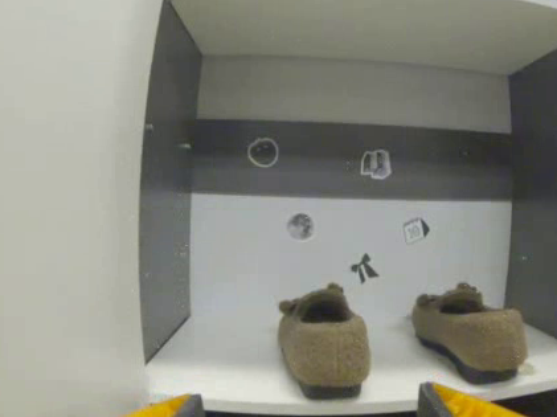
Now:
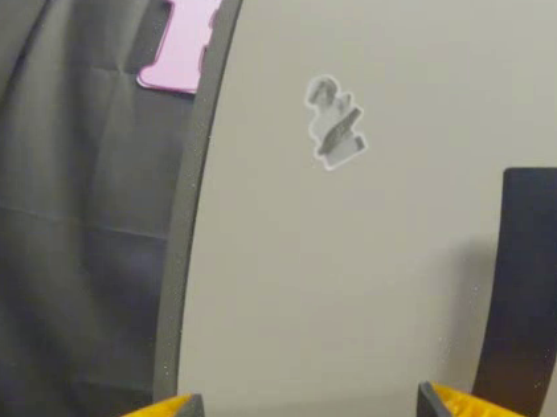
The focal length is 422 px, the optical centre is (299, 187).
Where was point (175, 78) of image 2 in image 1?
hidden
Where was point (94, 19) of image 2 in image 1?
hidden
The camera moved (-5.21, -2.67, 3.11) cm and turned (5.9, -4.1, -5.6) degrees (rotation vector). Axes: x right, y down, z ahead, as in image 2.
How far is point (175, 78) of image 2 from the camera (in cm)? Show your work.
Match in image 1: hidden, so can't triangulate
Estimated depth ≈ 111.7 cm
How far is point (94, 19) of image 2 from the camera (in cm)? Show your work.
Match in image 1: hidden, so can't triangulate
Estimated depth ≈ 108.9 cm
